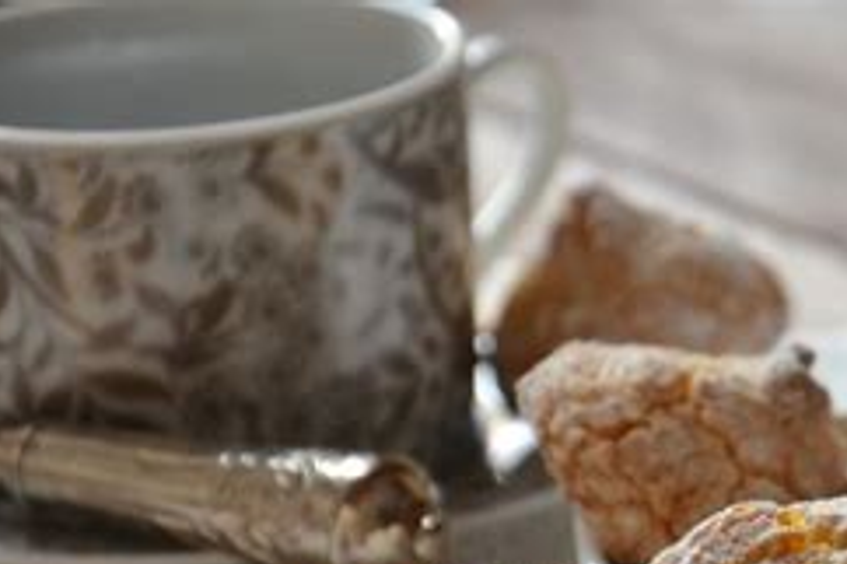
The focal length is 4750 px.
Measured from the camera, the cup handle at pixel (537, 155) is 925 mm away.
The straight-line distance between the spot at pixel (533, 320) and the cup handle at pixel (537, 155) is 74 mm.
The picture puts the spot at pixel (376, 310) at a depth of 817 mm.
